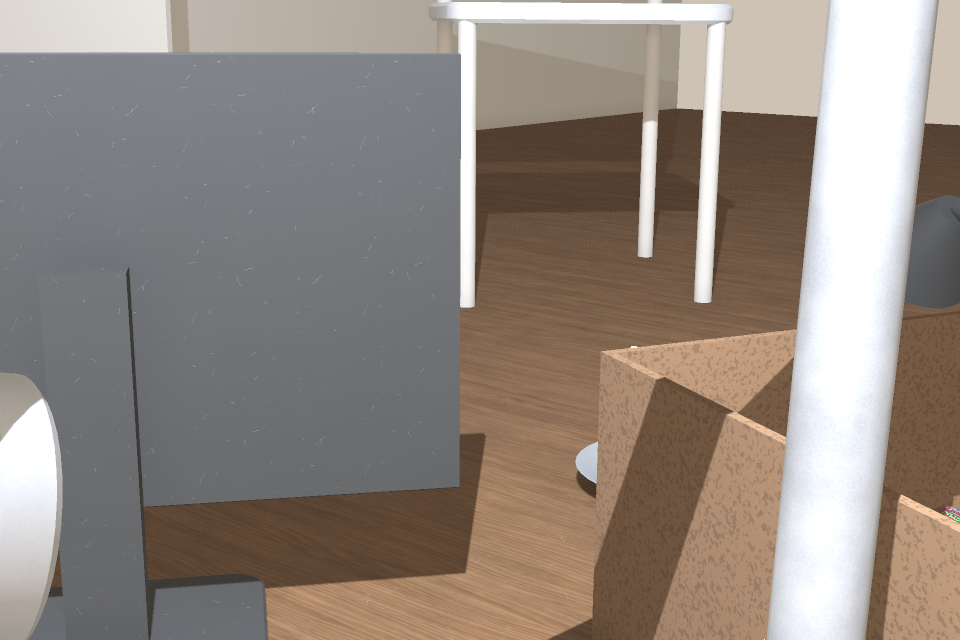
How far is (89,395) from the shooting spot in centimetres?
83.3

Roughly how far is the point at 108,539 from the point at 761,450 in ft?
1.47

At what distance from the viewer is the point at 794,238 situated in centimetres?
256.7

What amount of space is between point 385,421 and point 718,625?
0.28 m

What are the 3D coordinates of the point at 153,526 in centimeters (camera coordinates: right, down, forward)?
(-29.1, 18.4, 111.8)

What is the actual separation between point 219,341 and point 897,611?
0.48 meters

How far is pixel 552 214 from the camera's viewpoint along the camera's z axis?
2.85m

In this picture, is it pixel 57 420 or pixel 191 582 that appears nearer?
pixel 57 420

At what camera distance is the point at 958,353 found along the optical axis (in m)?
0.99

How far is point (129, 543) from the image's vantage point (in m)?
0.86

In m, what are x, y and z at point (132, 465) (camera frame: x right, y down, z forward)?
(-0.235, 0.098, 0.850)

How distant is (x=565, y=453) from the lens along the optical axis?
1310 mm

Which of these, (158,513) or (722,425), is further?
(158,513)

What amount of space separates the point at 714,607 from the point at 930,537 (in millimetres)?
203

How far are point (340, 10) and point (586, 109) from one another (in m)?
1.54

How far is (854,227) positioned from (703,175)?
4.836ft

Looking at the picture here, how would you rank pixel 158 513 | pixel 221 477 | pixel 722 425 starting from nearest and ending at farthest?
1. pixel 722 425
2. pixel 221 477
3. pixel 158 513

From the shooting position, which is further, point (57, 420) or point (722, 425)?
point (57, 420)

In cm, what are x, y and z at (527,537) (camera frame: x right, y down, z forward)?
(4.2, 19.1, 110.0)

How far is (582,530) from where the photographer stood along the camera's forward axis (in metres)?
1.12

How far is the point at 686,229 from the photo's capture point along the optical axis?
8.740 ft

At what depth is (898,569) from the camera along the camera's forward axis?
60.9cm

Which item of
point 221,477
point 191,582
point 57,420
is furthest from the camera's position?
point 191,582
